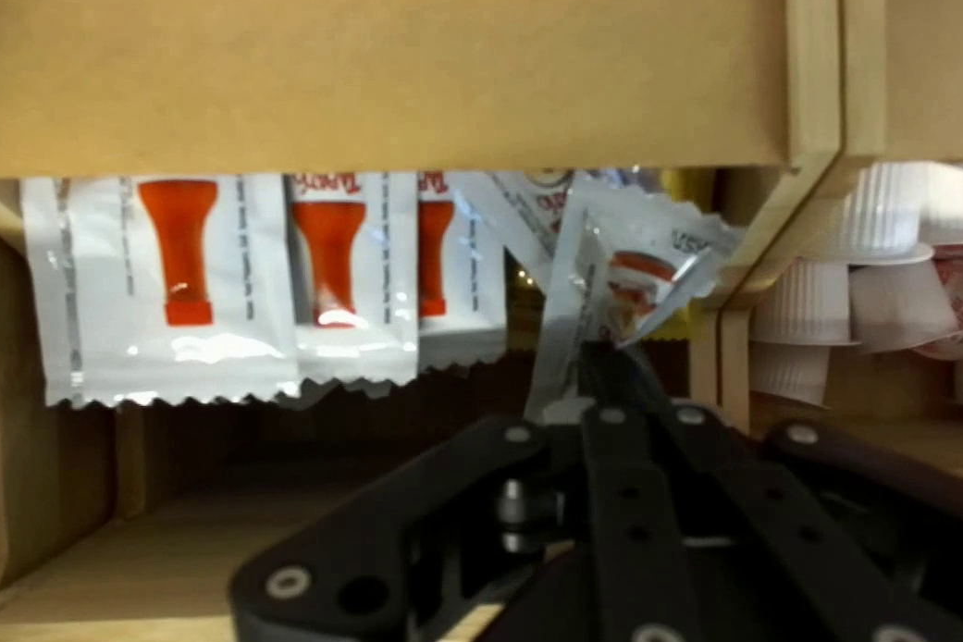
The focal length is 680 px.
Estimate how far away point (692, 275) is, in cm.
14.1
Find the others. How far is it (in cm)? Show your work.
Position in the image: (183, 287)
Edge pixels: (35, 294), (291, 281)
Span in pixels = √((291 - 35)² + (294 - 281)²) = 256 px
Actual span ≈ 5.1 cm
Distance = focal length · actual span / span in pixels = 680 · 5.1 / 256 = 13.5 cm
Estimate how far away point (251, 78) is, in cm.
12.3
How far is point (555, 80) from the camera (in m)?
0.12
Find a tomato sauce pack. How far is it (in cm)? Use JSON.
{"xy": [617, 277], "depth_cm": 14.4}
